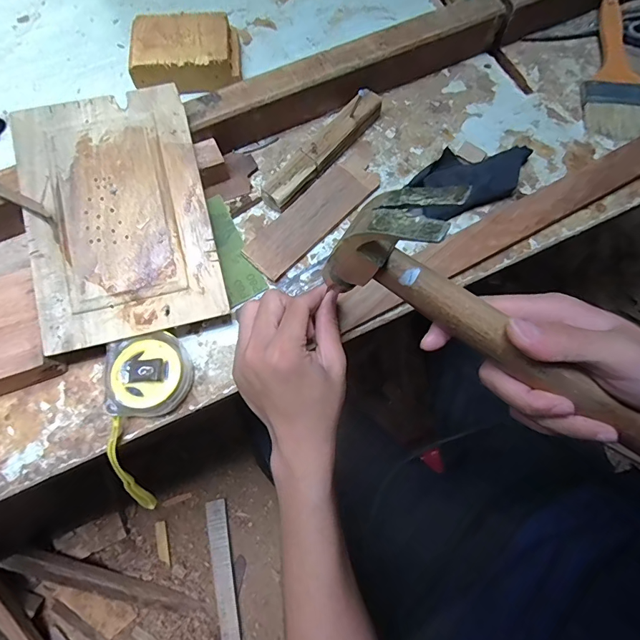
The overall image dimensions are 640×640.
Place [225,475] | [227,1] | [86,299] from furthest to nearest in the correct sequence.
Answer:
[225,475] > [227,1] > [86,299]

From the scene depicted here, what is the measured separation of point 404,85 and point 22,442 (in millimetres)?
508

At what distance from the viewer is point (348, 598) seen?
0.324 metres

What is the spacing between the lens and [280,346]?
0.299m

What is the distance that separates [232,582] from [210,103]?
0.974 metres

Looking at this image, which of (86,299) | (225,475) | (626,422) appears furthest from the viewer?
(225,475)

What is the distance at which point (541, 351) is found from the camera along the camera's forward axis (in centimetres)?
22.2

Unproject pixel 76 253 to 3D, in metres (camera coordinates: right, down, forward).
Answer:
(-0.201, -0.055, 0.339)

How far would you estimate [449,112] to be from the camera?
0.441 metres

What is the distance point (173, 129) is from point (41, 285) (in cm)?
17.5

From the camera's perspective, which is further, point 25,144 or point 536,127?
point 536,127

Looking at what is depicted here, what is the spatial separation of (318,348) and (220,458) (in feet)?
2.774

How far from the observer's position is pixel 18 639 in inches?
33.14

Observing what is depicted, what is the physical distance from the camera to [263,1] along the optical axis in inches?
19.85

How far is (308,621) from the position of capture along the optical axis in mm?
311

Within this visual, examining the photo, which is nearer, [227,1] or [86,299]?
[86,299]

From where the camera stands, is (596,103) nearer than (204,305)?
No

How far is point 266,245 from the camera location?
38.7cm

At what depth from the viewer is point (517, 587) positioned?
388 millimetres

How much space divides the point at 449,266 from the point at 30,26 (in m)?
0.573

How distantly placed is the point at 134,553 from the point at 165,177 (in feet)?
3.082

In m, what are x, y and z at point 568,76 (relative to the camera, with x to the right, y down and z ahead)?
(0.275, -0.269, 0.455)

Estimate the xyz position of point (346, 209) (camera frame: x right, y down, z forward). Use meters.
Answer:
(0.026, -0.108, 0.401)
